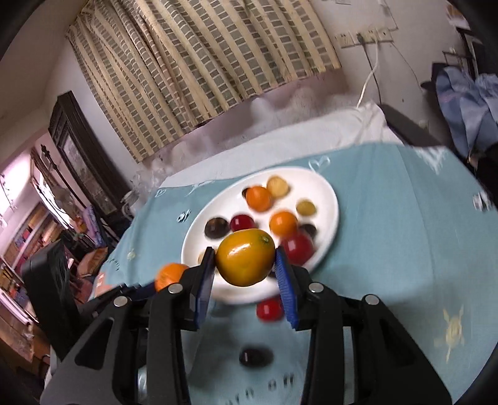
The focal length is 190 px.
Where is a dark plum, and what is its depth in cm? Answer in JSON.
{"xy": [255, 357], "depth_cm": 14.3}
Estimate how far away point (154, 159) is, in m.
1.318
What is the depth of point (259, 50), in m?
0.675
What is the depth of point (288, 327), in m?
0.170
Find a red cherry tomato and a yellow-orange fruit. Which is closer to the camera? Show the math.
Red cherry tomato: at (269, 308), depth ~ 17.9 cm
Yellow-orange fruit: at (246, 257), depth ~ 11.5 cm
Comparison: 11.5 < 17.9
Closer: yellow-orange fruit
